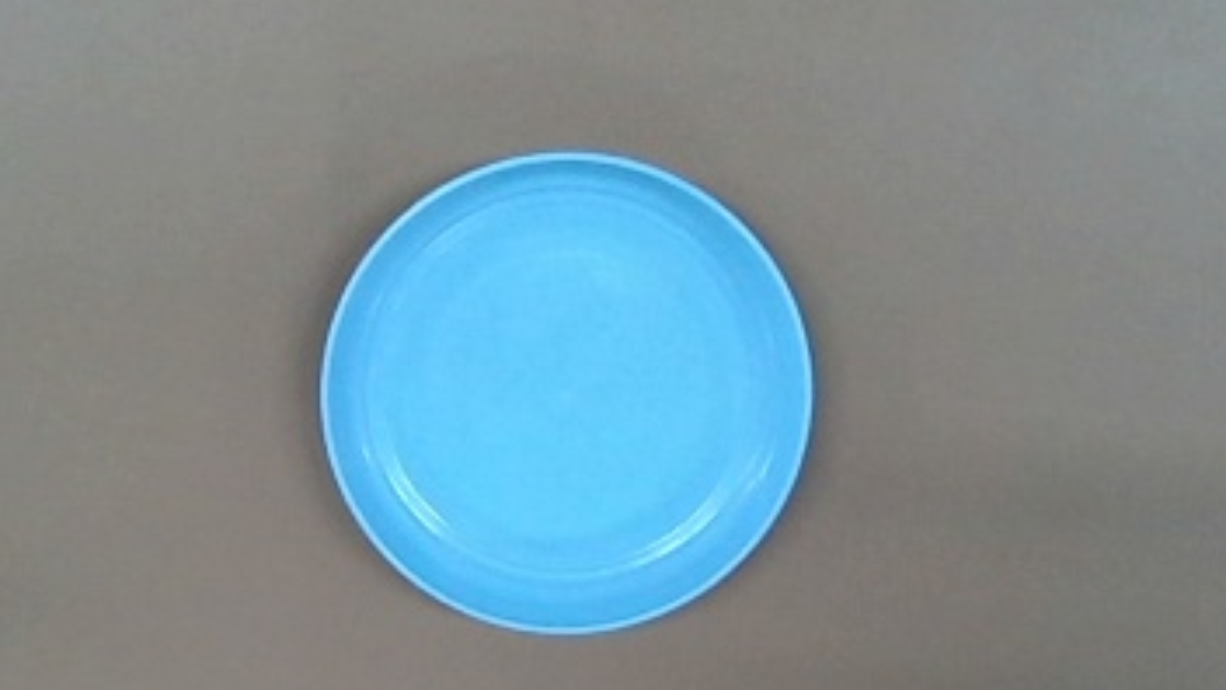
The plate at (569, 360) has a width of 0.199m.
